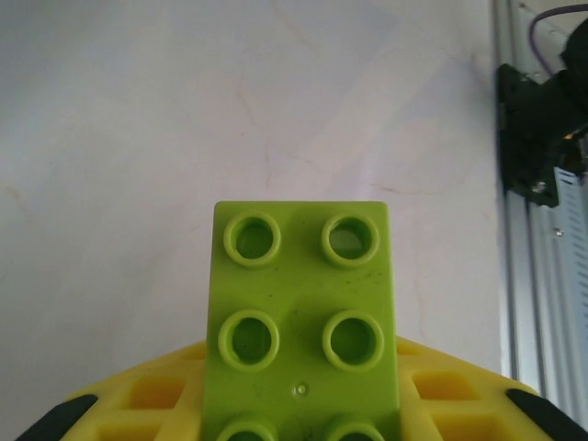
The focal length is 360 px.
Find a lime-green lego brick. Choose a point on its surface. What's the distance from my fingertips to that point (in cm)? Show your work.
Where the fingertips would meet: at (300, 354), depth ≈ 9.4 cm
Lime-green lego brick: at (274, 386), depth ≈ 5.6 cm
Ahead = object depth − fingertip depth = 5.6 − 9.4 = -3.8 cm
Right of the fingertips ≈ -0.5 cm
Down from the fingertips ≈ -0.9 cm
Distance = √(ahead² + right² + down²) = √((-3.8)² + (-0.5)² + (-0.9)²) = 3.9 cm
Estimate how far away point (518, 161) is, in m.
0.383
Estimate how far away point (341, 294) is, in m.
0.060
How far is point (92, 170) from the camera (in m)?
0.217
